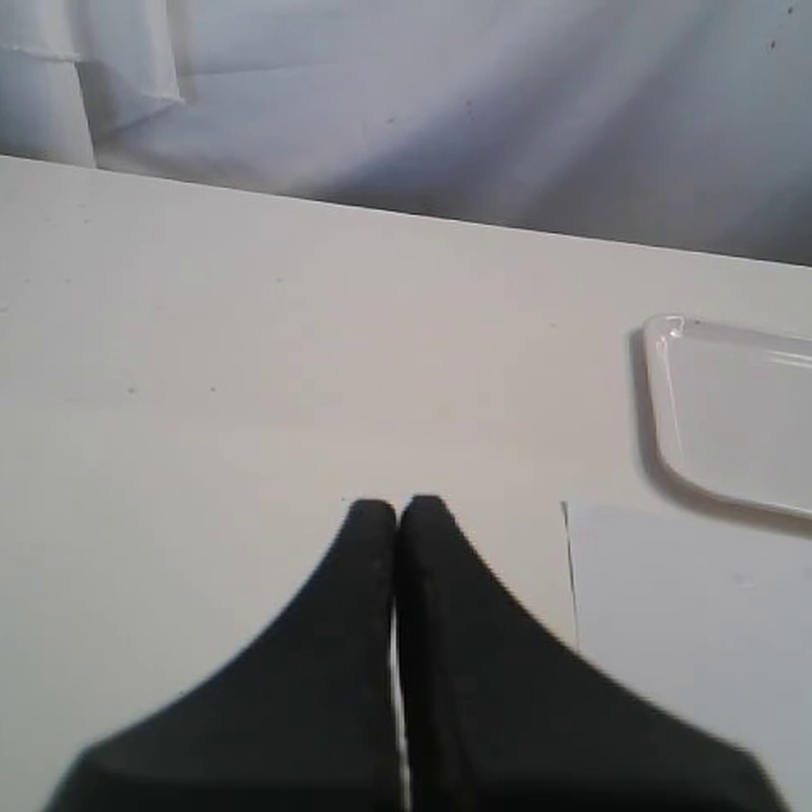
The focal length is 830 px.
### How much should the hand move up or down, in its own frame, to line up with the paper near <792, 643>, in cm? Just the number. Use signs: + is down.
16.7

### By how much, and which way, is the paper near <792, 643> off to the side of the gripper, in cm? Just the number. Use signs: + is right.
17.1

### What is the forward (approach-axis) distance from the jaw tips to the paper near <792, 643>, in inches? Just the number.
7.8

